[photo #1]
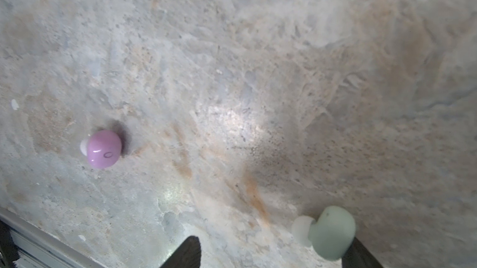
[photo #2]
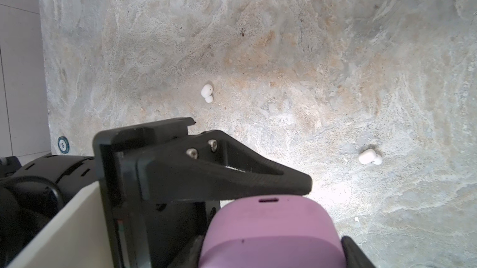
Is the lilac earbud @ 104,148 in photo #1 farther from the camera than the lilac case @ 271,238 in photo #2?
yes

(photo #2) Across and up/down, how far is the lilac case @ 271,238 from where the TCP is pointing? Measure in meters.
0.00 meters to the right; 0.02 meters up

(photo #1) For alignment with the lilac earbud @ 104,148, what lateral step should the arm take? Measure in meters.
0.09 meters to the left

